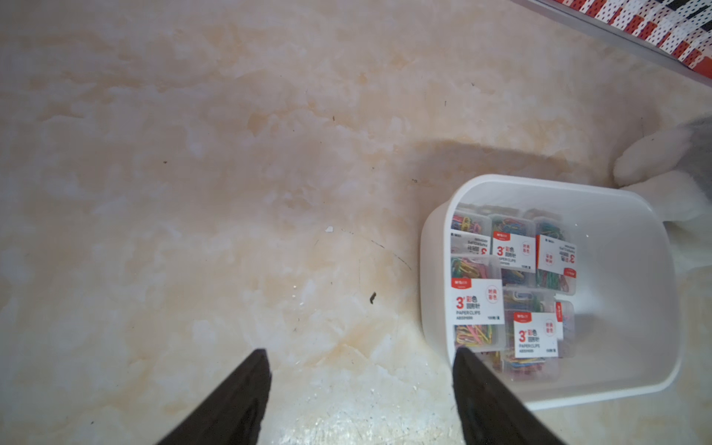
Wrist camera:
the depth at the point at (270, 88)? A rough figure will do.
9 inches.

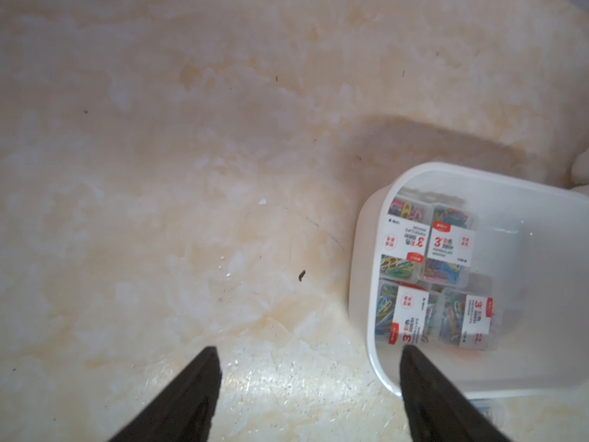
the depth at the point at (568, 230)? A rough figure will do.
9 inches.

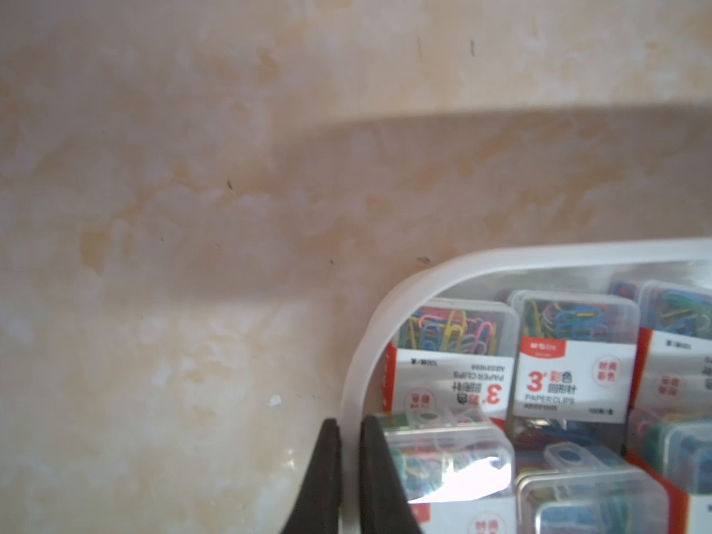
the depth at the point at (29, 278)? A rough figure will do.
5 inches.

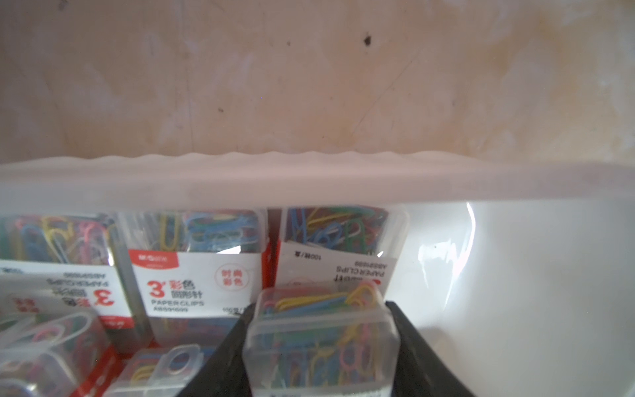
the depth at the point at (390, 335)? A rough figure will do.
3 inches.

